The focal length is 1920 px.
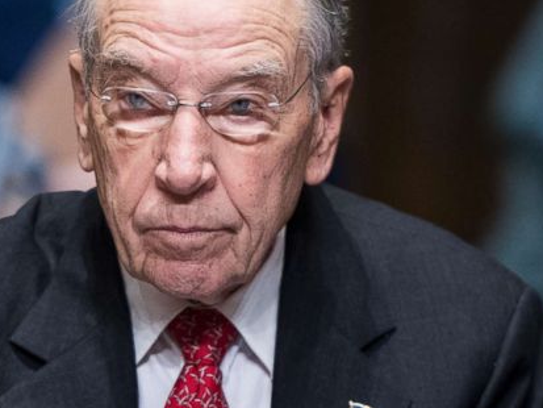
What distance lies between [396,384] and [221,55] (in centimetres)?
45

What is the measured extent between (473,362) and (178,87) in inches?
19.5

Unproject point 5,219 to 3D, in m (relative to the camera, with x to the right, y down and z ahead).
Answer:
(-0.33, 0.02, 2.38)

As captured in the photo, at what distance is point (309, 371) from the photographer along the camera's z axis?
2.22 meters

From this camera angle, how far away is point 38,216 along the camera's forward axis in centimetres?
238

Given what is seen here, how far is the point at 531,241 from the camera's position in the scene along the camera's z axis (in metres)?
5.97

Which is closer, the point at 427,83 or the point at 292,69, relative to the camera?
the point at 292,69

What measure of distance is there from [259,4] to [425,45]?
17.1 ft

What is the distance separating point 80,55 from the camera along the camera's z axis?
87.3 inches

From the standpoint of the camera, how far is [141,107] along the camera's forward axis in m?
2.11

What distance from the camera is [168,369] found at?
2.25 m

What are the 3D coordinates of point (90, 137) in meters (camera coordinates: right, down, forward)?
(-0.21, -0.08, 2.19)

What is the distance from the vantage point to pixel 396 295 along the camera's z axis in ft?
7.64

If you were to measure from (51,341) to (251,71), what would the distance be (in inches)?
16.0

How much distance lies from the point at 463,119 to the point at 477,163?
0.18 m

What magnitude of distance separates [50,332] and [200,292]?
0.22 metres

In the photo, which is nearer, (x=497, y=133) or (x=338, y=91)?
(x=338, y=91)

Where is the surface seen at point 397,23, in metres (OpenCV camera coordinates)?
(0.47, -0.68, 7.25)

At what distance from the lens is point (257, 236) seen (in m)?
2.13

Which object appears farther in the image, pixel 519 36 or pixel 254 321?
pixel 519 36

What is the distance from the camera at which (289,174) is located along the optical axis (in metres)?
2.17
